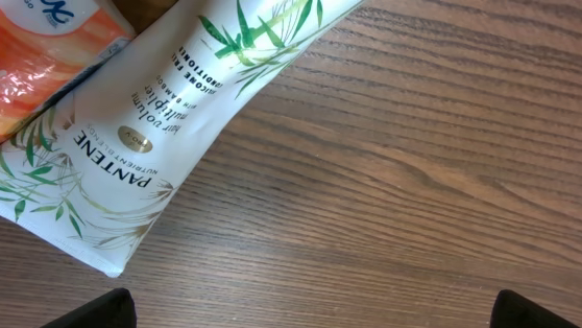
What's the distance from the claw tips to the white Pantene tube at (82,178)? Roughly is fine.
10 cm
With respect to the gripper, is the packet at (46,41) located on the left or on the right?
Left
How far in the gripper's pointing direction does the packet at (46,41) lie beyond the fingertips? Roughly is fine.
5 cm
